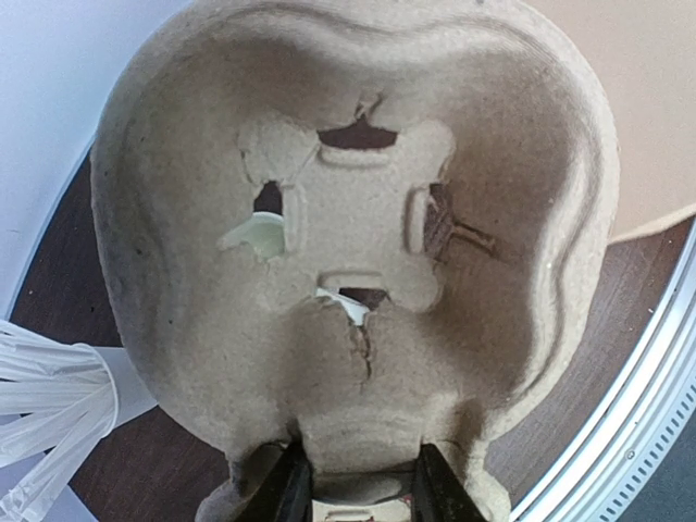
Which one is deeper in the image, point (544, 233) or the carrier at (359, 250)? the carrier at (359, 250)
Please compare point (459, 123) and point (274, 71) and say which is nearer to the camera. point (274, 71)
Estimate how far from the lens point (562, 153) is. 6.3cm or so.
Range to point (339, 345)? It's roughly 9.5cm from the lens.
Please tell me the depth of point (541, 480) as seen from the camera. About 29.8cm from the camera.
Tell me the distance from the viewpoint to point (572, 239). Roughly 6.7cm from the viewpoint.
